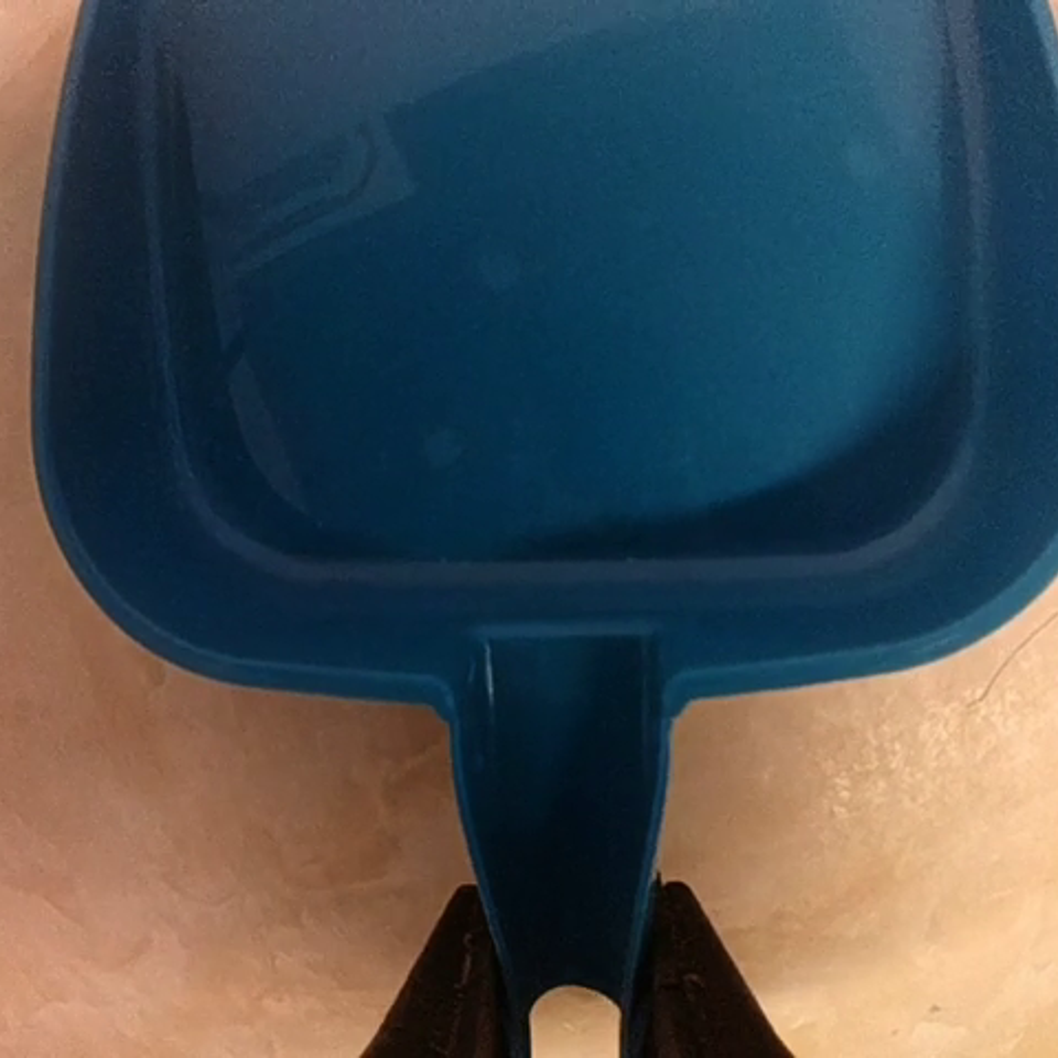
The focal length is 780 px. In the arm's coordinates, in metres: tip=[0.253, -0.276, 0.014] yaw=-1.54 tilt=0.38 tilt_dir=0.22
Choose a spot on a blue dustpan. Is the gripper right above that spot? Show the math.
Blue dustpan: pixel (552, 373)
Going straight down, the gripper lands at: (571, 915)
Error right in the image ≈ -0.001 m
Error up in the image ≈ 0.069 m
Image right, in the arm's axes = (cos(yaw), sin(yaw)) = (cos(-1.54), sin(-1.54)) = (0.031, -1.000)
Image up, in the arm's axes = (-sin(yaw), cos(yaw)) = (1.000, 0.031)
Move = error right × image right + error up × image up = -0.001 × (0.031, -1.000) + 0.069 × (1.000, 0.031) = (0.069, 0.003) m
Target = tip + move = (0.253, -0.276) + (0.069, 0.003) = (0.322, -0.273) m
Length of the move = √(0.069² + 0.003²) = 0.069 m
Lined up (within 0.02 m)? 0.069 ≥ 0.02, so no
